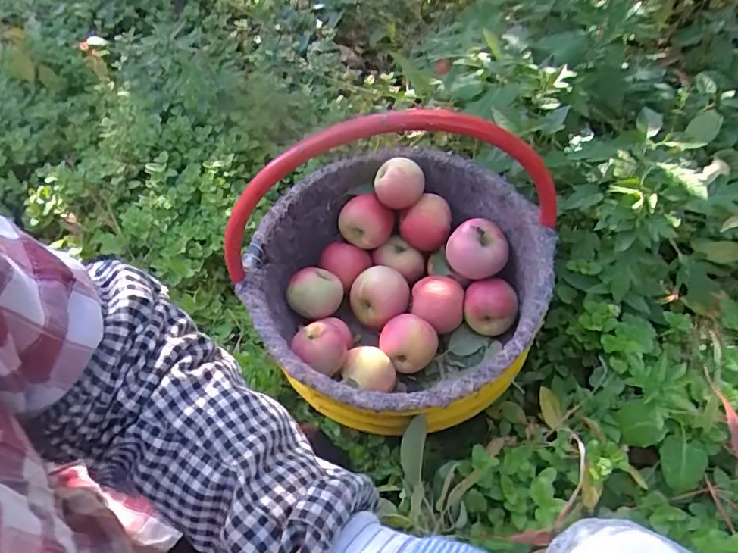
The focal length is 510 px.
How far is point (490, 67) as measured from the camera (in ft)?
2.282

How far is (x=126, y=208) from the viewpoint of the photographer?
0.843 m

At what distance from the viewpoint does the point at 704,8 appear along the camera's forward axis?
973mm

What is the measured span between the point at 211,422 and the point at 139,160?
0.738m

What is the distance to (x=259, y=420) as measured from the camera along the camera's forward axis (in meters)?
0.317

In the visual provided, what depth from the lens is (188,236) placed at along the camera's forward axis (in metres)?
0.812

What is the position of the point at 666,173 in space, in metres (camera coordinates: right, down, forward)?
(0.303, -0.105, 0.522)

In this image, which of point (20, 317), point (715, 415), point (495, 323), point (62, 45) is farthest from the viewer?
point (62, 45)

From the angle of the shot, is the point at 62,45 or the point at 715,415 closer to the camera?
the point at 715,415

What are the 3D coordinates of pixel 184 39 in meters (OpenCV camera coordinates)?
(-0.453, -0.583, 1.258)

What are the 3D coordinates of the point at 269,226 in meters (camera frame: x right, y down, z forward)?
(-0.131, -0.065, 0.673)

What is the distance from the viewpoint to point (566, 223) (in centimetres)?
68.2

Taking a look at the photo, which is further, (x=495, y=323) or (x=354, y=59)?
(x=354, y=59)

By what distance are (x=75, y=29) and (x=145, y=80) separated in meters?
0.346

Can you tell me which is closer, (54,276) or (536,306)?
(54,276)

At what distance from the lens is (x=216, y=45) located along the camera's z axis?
121.3cm

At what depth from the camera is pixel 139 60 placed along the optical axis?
1.139 meters

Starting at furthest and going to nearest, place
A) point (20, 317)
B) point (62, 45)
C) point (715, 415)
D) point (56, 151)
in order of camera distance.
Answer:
point (62, 45), point (56, 151), point (715, 415), point (20, 317)

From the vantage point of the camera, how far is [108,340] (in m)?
0.308

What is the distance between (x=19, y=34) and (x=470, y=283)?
3.756 ft

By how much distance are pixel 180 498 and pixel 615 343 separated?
18.74 inches

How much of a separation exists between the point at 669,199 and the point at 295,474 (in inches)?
20.58

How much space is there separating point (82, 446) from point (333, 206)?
0.515 meters
